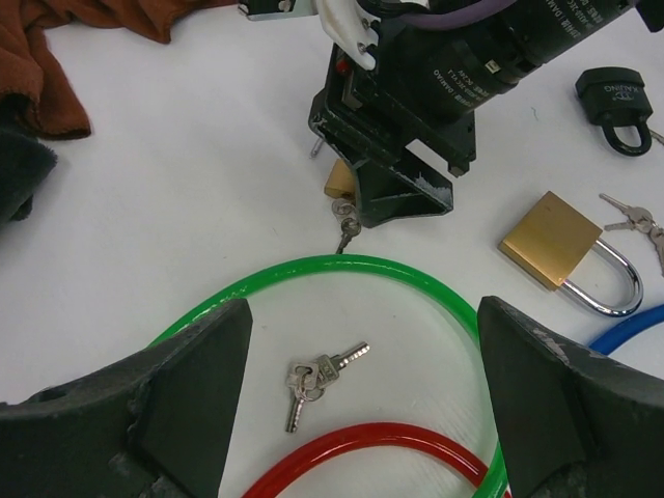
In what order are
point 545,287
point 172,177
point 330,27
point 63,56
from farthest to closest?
point 63,56 → point 172,177 → point 545,287 → point 330,27

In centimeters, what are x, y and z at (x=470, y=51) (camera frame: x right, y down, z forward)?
(6.4, -9.1, 20.1)

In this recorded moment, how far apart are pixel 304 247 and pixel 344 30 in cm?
15.1

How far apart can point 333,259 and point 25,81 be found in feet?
0.82

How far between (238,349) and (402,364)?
0.539ft

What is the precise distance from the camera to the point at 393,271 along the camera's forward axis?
0.30m

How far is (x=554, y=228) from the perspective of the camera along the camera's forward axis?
1.018ft

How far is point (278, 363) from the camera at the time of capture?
0.906 ft

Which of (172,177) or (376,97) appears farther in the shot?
(172,177)

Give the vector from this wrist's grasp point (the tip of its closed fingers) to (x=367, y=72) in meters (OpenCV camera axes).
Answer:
(0.006, -0.104, 0.065)

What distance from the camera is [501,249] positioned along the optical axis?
314 millimetres

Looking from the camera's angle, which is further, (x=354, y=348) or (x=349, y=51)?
(x=354, y=348)

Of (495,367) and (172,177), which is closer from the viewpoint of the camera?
(495,367)

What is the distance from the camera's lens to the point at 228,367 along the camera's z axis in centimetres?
12.6

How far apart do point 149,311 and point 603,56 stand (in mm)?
481

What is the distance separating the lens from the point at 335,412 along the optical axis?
0.26 meters

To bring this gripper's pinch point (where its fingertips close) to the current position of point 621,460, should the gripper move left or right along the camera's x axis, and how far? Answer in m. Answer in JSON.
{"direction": "right", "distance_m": 0.031}

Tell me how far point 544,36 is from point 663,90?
0.34m

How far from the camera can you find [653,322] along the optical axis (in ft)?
0.94

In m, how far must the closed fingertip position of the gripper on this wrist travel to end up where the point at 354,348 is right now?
0.14

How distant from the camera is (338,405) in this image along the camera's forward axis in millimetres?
265

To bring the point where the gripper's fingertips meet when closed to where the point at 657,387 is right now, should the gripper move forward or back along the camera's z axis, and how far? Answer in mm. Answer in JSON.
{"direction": "back", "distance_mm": 76}

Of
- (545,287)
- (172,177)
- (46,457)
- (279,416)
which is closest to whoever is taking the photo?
(46,457)

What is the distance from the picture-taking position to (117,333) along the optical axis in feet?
0.93

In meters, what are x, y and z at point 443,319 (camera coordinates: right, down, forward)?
(0.074, 0.047, 0.292)

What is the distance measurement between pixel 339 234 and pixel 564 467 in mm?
250

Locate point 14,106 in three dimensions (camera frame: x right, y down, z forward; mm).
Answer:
(-219, -99, 328)
